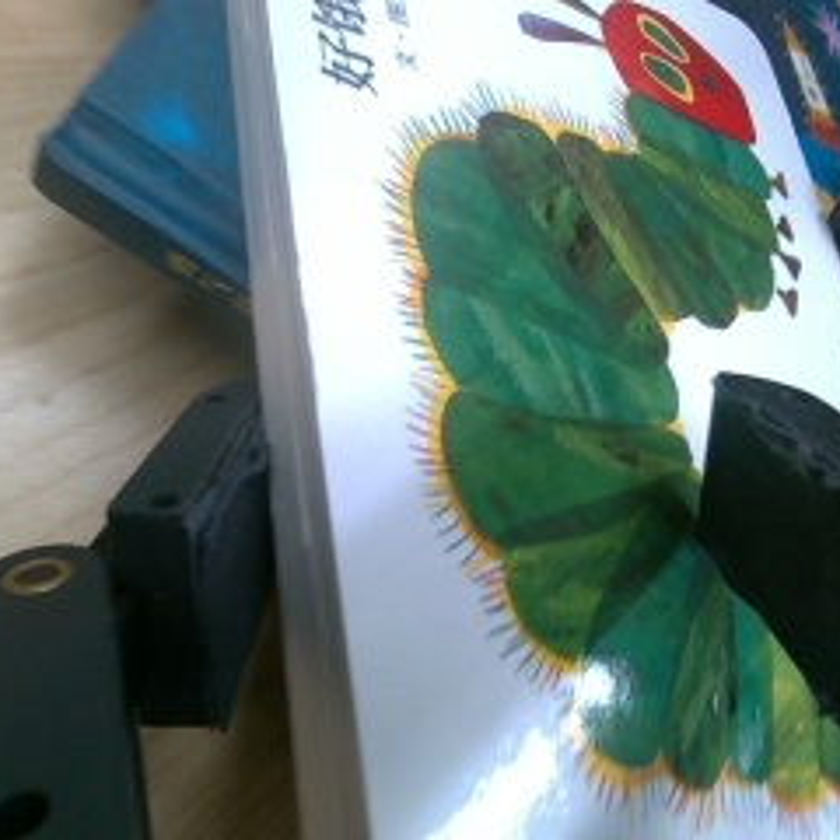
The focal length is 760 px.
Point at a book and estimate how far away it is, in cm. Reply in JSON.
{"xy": [138, 152], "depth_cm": 9.3}
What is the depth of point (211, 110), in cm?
9.8
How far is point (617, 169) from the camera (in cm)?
12.1
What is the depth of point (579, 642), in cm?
9.5
